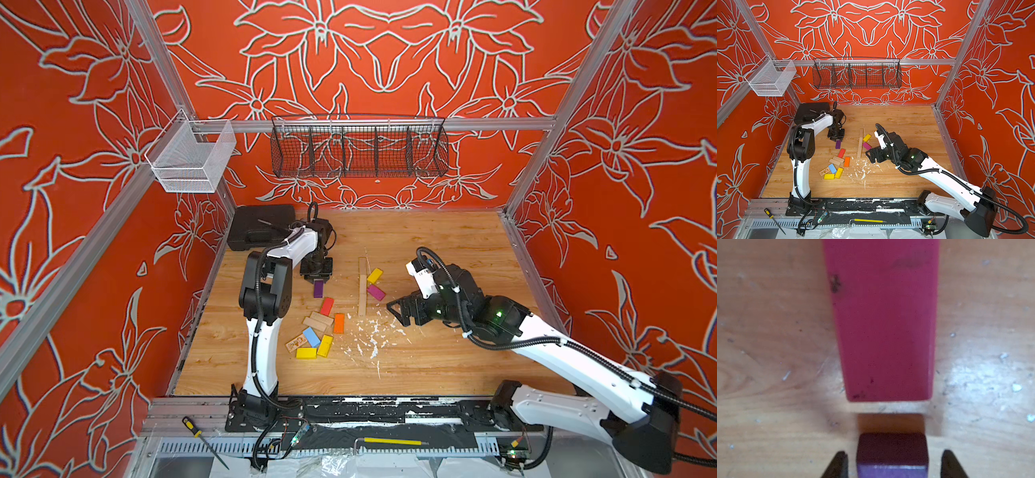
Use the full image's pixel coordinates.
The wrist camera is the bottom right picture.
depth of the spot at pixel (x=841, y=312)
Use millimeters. 64 millimeters
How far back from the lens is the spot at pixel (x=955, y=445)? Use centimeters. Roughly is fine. 11 centimeters
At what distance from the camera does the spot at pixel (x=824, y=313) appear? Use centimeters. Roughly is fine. 8 centimeters
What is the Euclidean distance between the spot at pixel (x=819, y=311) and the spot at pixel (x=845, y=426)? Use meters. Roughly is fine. 0.05 meters
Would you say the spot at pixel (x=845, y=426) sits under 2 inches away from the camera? No
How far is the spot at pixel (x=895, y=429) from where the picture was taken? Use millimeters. 106 millimeters
